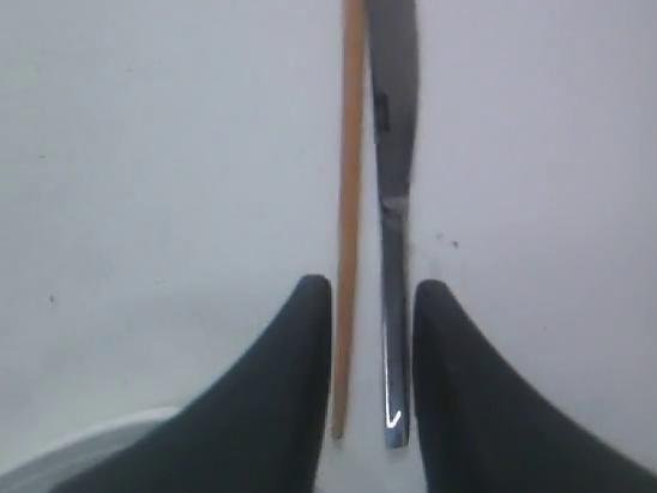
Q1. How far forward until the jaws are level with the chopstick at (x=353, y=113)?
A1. 4.0in

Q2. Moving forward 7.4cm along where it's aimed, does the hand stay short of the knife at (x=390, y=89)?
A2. yep

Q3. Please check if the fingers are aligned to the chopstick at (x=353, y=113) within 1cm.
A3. nope

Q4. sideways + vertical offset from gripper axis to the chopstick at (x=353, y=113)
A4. left 0.3in / up 1.0in

